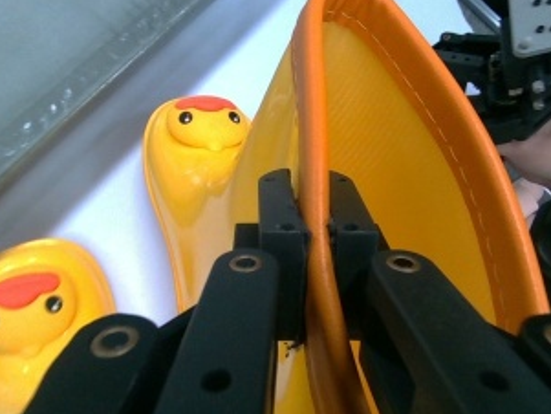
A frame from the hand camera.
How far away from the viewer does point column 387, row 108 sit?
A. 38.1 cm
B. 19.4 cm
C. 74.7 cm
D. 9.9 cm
B.
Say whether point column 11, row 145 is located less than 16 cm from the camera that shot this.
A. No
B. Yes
A.
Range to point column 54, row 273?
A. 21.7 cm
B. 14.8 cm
A.
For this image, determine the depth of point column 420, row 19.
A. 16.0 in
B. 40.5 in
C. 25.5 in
A.
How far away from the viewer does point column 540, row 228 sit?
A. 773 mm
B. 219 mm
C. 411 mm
C.
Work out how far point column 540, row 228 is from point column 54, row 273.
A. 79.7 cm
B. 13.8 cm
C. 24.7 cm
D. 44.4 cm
D.
